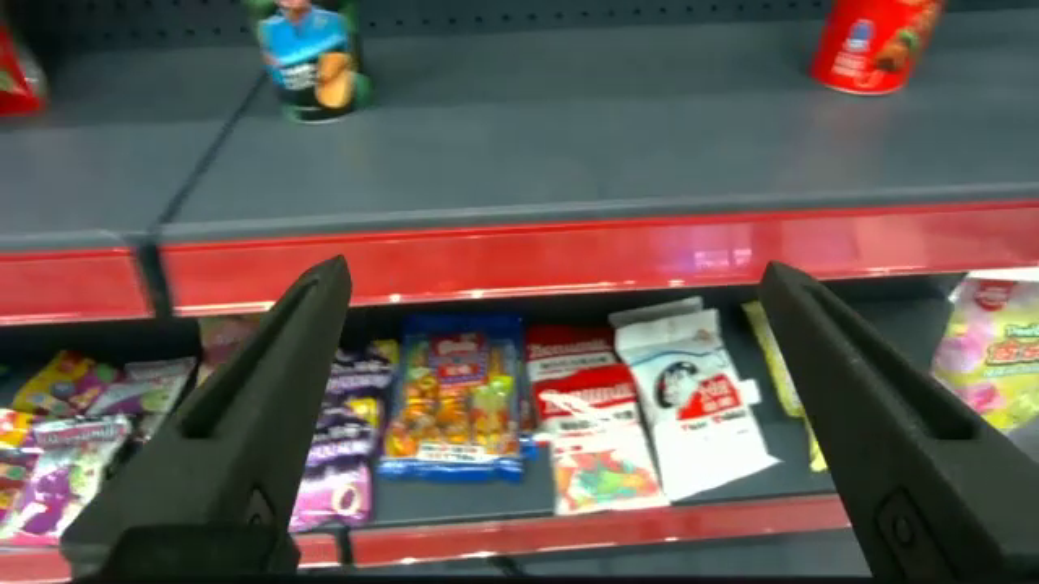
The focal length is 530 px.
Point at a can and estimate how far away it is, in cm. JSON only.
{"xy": [309, 34], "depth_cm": 33.9}
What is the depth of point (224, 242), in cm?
28.3
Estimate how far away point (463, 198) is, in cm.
30.0
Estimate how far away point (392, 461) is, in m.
0.610
